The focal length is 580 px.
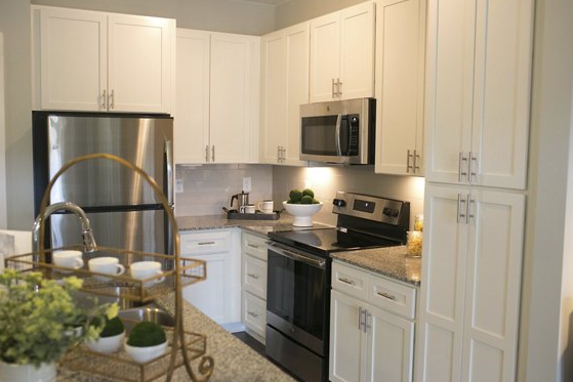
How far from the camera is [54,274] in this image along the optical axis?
1561mm

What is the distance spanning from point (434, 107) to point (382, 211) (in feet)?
3.94

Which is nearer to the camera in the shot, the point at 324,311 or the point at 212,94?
the point at 324,311

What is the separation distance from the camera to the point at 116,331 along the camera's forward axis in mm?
1540

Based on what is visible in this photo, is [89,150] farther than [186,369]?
Yes

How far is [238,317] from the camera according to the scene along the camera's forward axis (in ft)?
14.9

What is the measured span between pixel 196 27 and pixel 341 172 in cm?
173

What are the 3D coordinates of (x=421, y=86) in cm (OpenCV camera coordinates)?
(73, -56, 311)

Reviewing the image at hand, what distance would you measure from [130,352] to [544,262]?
1579 mm

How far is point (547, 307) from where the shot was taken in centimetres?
218

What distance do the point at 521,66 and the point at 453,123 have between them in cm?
40

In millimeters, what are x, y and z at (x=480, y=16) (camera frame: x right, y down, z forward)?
(798, -718, 2380)

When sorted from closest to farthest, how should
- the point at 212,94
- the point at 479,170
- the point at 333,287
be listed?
the point at 479,170 → the point at 333,287 → the point at 212,94

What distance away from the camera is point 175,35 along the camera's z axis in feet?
13.9

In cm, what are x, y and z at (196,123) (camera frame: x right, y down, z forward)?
(-71, -53, 452)

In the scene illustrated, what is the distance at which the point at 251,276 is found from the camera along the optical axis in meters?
4.33

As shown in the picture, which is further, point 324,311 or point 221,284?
point 221,284

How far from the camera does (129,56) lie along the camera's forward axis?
4.04m

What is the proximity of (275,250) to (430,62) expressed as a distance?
1.73m

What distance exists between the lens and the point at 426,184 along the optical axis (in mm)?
2671

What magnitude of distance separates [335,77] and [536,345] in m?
2.14

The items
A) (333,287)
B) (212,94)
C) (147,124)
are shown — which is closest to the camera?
(333,287)

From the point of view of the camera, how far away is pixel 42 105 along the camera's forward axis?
383 centimetres
